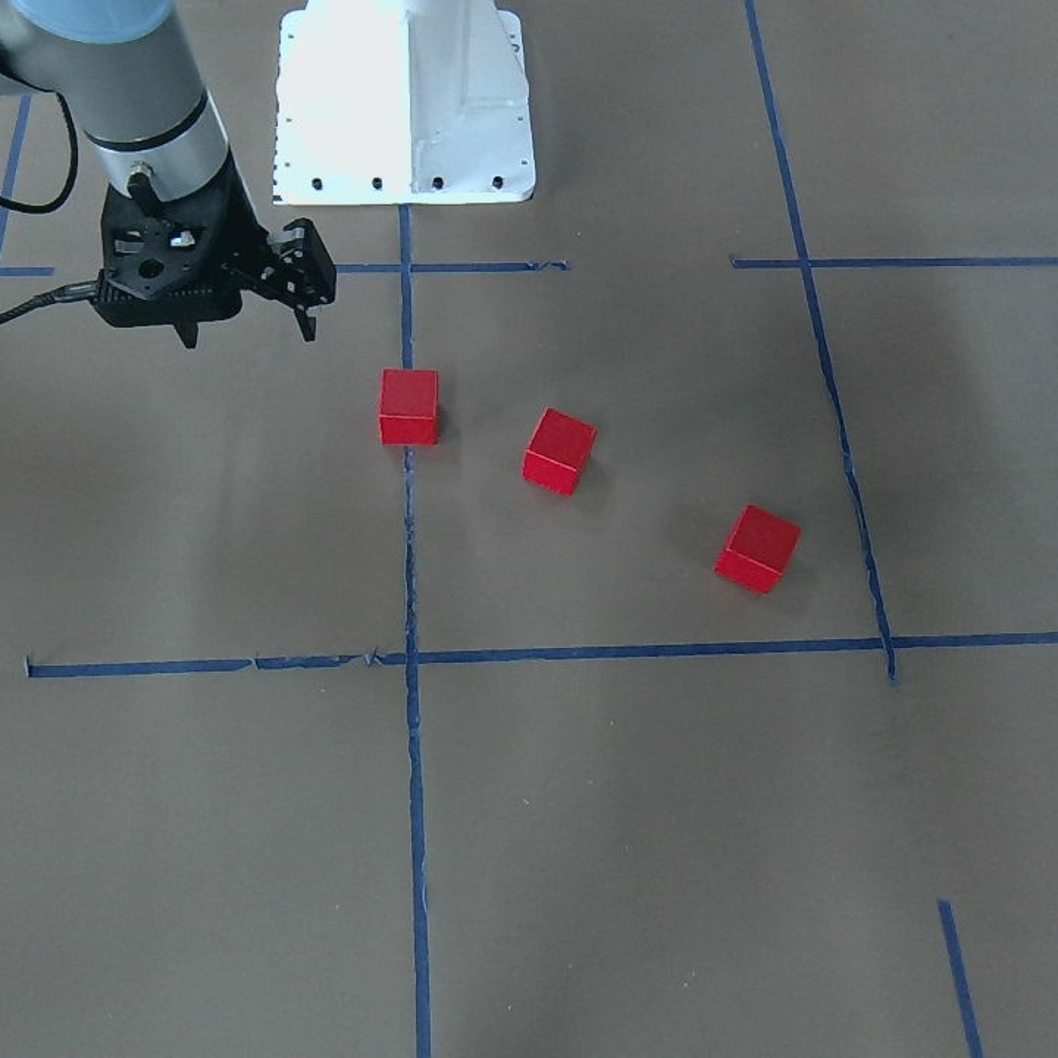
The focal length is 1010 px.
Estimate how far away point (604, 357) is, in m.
0.965
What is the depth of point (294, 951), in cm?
74.1
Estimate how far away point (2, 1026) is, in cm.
71.1
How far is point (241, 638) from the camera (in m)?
0.841
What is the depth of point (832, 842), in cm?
78.7
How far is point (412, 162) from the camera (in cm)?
100.1
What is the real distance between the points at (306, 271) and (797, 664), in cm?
50.3
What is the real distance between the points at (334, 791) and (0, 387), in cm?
48.5
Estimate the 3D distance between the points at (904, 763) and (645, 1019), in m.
0.289
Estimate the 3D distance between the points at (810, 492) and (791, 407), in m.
0.091
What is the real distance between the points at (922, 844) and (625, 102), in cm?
80.1
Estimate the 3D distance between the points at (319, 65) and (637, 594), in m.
0.619
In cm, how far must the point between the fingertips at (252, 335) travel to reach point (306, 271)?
10.2
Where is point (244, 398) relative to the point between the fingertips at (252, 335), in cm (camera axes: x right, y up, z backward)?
-4.3, -2.6, -15.9
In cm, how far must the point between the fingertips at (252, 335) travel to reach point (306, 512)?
17.5
